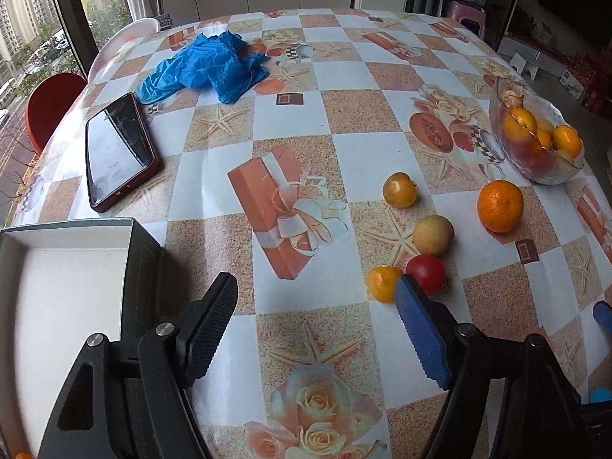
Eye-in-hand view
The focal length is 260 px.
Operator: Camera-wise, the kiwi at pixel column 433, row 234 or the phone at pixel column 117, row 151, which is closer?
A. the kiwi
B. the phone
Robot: A
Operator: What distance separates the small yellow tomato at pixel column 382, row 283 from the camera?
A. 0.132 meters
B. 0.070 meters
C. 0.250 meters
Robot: A
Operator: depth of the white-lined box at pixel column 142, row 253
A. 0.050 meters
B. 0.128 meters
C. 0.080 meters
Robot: B
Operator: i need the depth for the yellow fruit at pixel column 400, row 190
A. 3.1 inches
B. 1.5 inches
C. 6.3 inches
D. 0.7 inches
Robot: C
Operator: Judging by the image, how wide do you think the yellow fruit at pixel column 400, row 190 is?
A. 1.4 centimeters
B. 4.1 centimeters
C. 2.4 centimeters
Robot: C
